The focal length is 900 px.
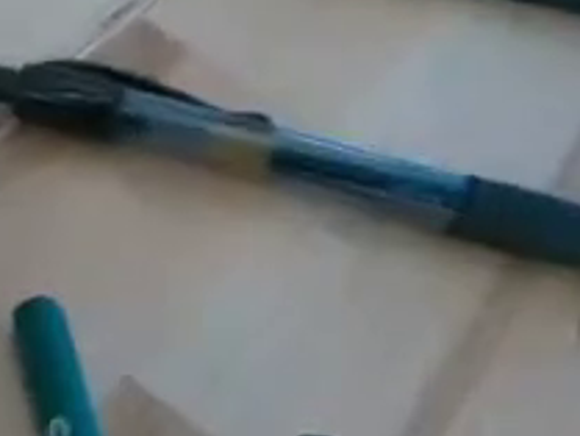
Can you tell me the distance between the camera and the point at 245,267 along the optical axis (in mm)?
163

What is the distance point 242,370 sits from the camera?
0.150 meters

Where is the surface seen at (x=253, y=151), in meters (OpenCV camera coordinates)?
(-0.007, -0.012, 0.172)

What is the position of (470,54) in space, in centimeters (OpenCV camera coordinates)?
(3.7, -3.5, 21.3)

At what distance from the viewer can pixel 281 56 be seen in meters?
0.196

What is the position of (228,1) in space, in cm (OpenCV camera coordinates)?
(-1.4, -4.6, 20.2)

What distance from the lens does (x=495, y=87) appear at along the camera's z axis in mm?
209

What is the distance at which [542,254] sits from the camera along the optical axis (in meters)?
0.179

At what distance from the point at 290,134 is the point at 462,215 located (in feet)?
0.112

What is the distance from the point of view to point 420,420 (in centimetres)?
15.5

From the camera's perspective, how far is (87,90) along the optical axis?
0.165m

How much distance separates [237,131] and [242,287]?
0.097 ft

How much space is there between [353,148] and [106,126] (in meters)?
0.045

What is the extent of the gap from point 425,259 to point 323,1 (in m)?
0.067

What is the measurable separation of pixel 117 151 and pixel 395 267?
0.182ft

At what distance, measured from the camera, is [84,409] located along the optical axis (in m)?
0.131

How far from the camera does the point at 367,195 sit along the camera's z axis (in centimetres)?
17.6
